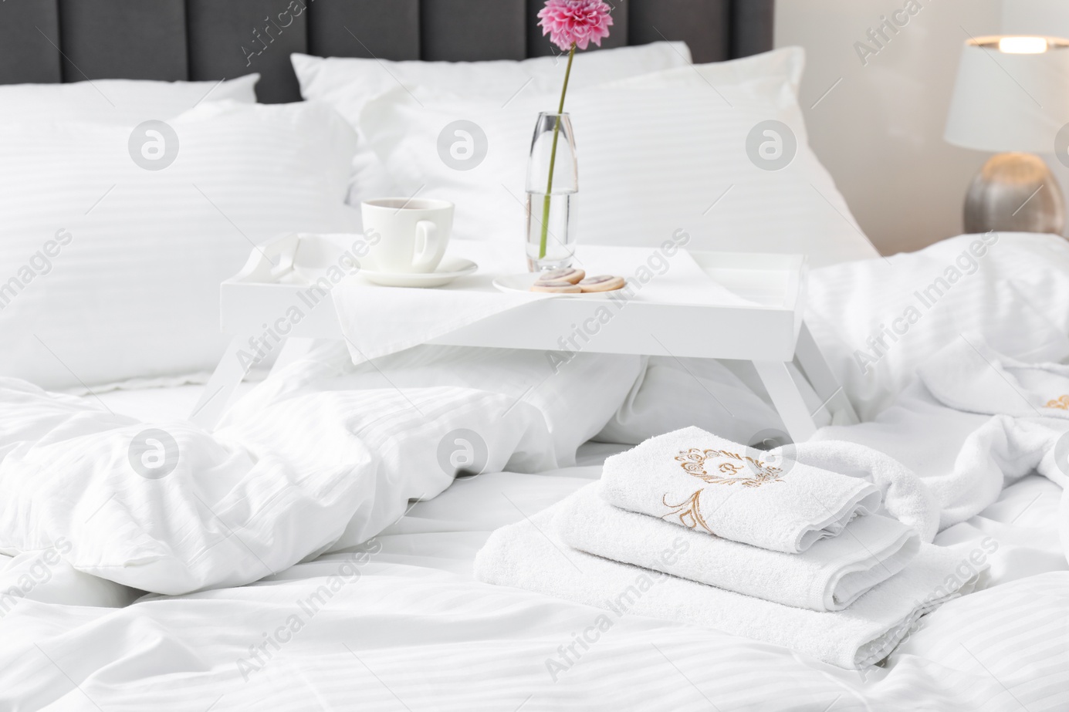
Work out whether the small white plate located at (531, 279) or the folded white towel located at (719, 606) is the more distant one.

The small white plate

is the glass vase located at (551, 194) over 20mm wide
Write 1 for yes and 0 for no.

1

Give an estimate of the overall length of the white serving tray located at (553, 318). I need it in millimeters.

516mm

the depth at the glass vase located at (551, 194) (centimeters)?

170.1cm

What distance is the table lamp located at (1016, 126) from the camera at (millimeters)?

2510mm

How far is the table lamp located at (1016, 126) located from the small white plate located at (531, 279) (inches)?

42.1in

